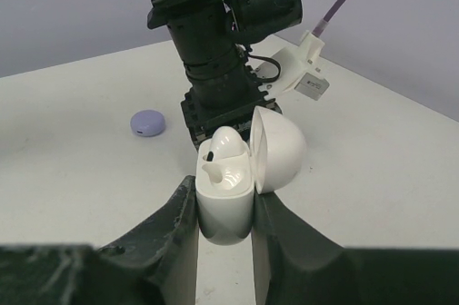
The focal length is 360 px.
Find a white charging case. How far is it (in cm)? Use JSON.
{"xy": [242, 168], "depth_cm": 12.5}
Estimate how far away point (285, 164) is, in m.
0.12
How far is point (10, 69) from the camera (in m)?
0.70
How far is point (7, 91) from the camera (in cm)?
58.4
